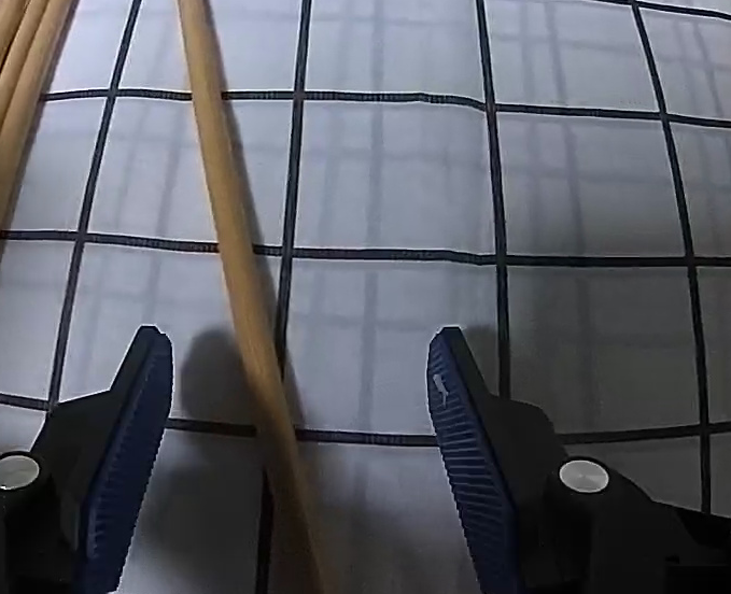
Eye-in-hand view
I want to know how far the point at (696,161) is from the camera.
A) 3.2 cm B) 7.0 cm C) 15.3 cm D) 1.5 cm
C
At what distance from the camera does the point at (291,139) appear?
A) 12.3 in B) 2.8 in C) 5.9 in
C
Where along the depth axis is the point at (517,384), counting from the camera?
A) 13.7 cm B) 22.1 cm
A
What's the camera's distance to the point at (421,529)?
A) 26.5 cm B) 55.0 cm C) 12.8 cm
C
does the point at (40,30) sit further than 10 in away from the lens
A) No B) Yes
A
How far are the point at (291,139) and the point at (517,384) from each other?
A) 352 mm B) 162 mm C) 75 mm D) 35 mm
C
